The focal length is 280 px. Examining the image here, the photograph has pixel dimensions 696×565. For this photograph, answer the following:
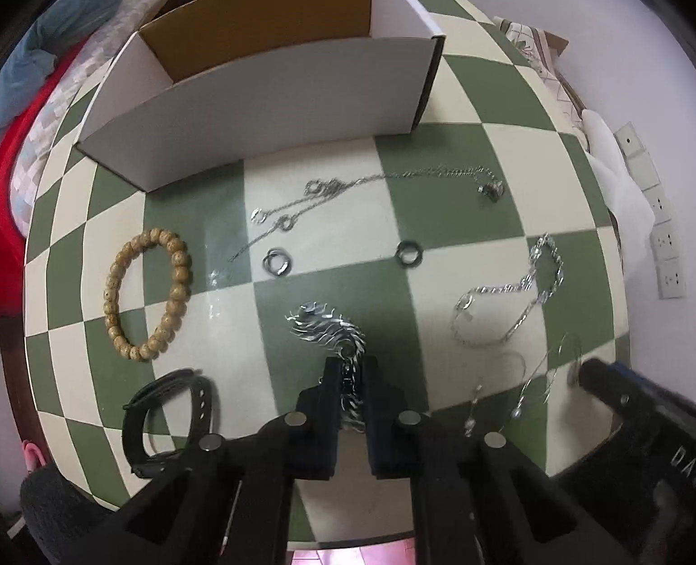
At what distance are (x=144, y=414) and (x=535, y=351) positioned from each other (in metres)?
0.23

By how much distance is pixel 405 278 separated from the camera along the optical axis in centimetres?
13.3

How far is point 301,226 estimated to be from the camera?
0.14 metres

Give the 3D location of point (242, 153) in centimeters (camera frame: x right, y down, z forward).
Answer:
(-6.0, -7.4, 13.7)

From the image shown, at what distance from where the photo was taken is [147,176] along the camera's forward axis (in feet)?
0.41

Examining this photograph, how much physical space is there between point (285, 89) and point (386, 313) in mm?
114

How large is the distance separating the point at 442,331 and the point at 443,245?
4.3cm

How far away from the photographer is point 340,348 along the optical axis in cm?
12.8

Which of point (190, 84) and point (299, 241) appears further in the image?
point (299, 241)

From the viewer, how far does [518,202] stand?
13.7 centimetres

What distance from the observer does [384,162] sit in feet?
0.46

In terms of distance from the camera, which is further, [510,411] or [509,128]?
[509,128]

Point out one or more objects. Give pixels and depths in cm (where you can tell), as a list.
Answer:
- wide silver chain bracelet (327,328)
- white cardboard box (274,85): 9.3 cm
- black watch strap (165,419): 12.4 cm
- thin pendant chain (333,186)
- wooden bead bracelet (146,293)

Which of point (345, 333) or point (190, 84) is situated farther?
point (345, 333)

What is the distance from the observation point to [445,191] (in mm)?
138

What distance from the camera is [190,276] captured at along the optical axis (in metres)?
0.13

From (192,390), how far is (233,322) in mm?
42

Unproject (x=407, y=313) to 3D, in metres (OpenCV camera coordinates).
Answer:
(0.029, 0.015, 0.130)
